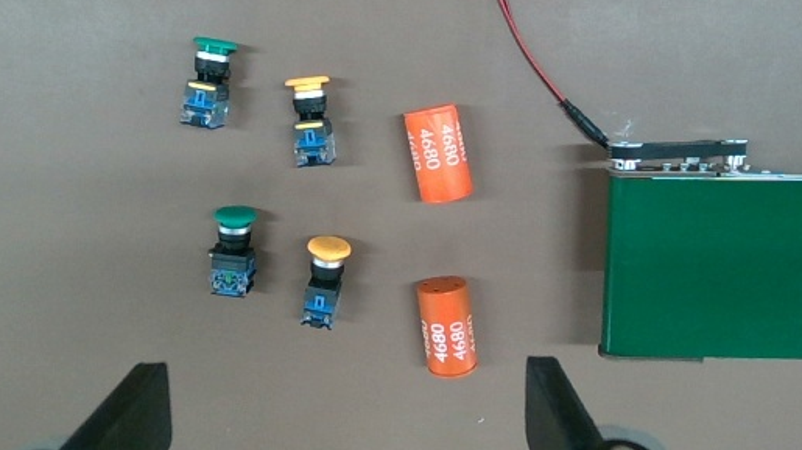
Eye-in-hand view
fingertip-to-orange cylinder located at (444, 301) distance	37 centimetres
